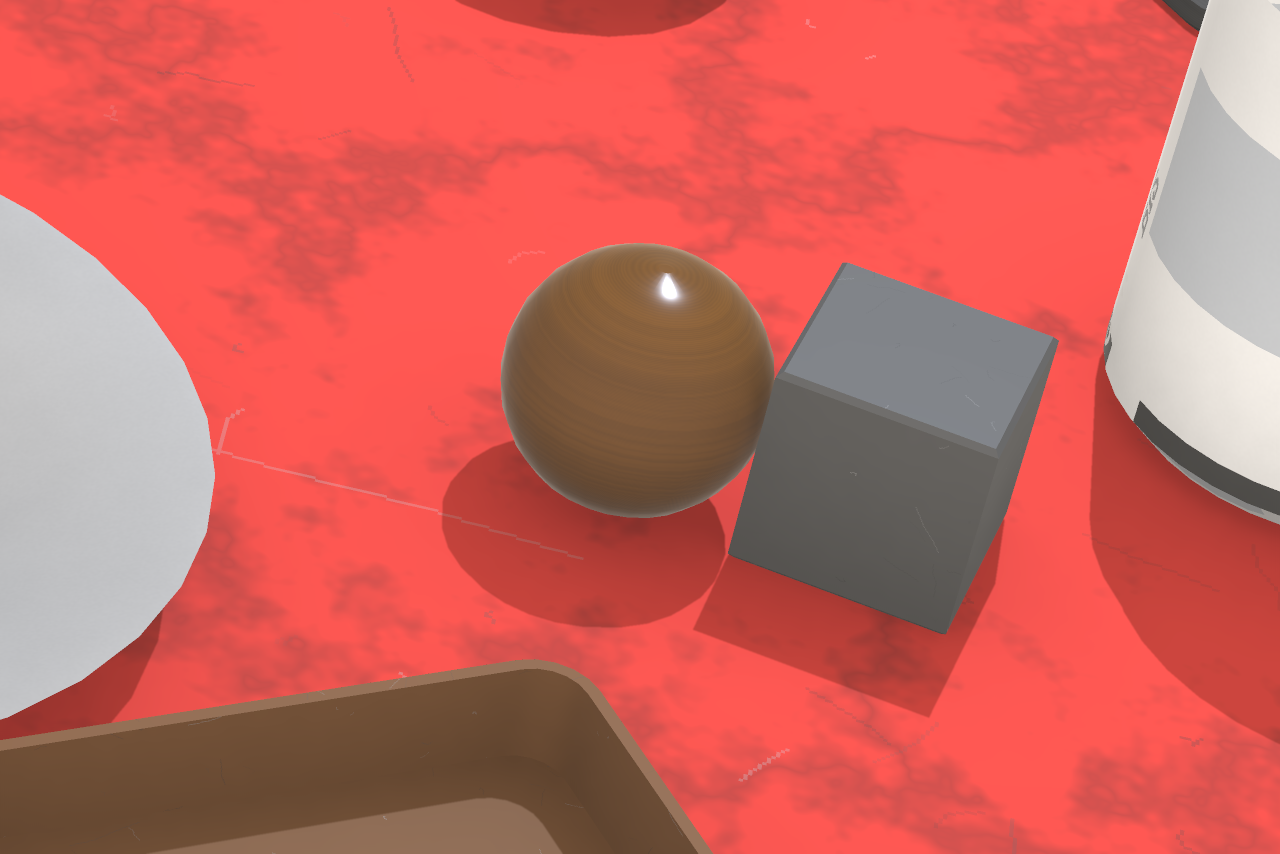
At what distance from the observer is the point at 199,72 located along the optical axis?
1.162 meters

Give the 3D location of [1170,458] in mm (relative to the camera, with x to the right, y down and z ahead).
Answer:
(102, 6, 1115)

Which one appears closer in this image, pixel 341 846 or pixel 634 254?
pixel 341 846

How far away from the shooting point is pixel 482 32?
1196 millimetres

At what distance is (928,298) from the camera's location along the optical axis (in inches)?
42.24

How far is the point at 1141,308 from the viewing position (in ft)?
3.657

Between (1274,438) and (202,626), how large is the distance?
21.3 centimetres

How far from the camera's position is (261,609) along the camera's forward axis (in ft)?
3.373

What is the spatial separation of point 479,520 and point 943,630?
87 millimetres

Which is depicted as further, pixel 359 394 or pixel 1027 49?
pixel 1027 49

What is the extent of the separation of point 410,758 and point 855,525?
0.107 m

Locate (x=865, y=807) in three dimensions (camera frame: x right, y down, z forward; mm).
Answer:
(39, 67, 1018)

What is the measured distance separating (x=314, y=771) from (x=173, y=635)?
0.047 meters

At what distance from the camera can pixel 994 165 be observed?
1.195 m

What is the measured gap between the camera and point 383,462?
107.0cm

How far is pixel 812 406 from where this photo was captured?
3.429ft

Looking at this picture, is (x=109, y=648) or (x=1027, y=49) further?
(x=1027, y=49)
